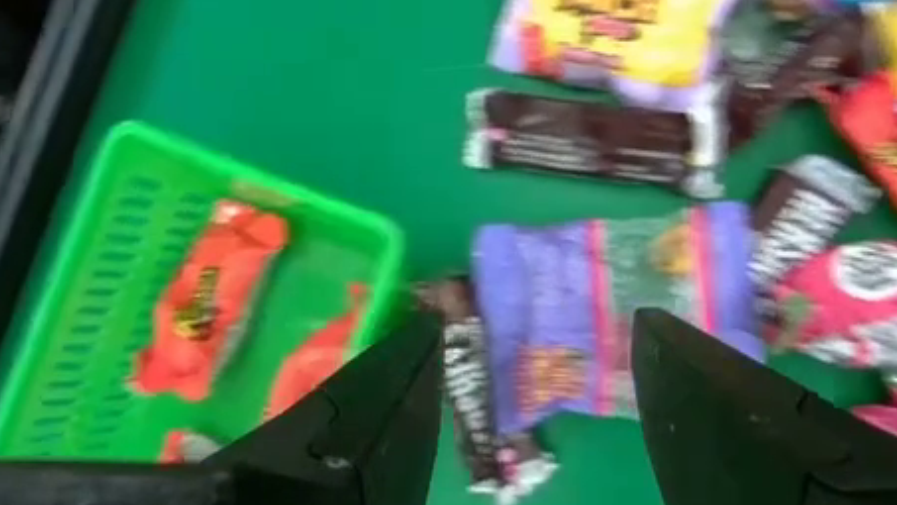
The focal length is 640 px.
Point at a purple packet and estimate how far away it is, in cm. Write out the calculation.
Location: (575, 274)
Endpoints: (486, 331), (751, 301)
Size in pixels = sqrt((751 - 486)^2 + (331 - 301)^2) = 267 px
Real size: about 8.7 cm
Depth = focal length * real size / size in pixels = 640 * 8.7 / 267 = 20.9 cm
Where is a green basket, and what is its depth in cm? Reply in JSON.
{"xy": [64, 412], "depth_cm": 23.0}
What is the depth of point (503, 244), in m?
0.23
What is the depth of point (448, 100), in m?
0.25
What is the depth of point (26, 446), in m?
0.22
